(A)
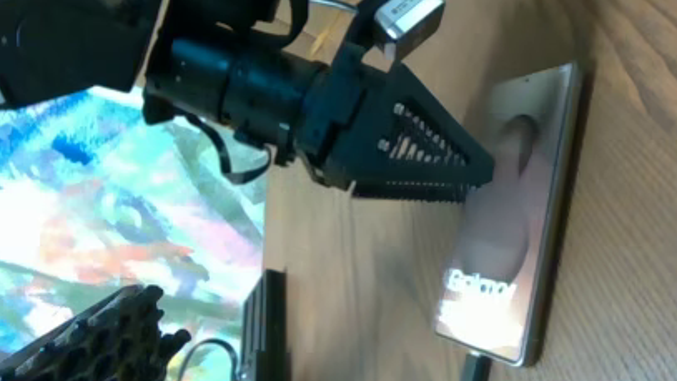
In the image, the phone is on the right.
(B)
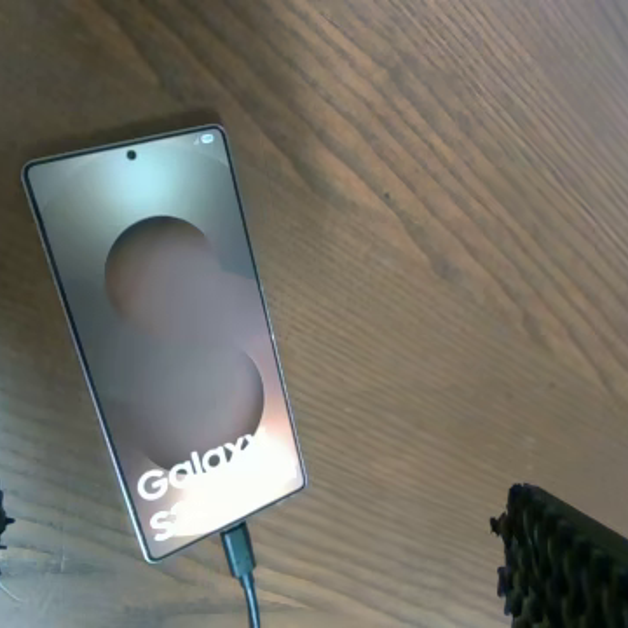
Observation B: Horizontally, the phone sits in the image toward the left.
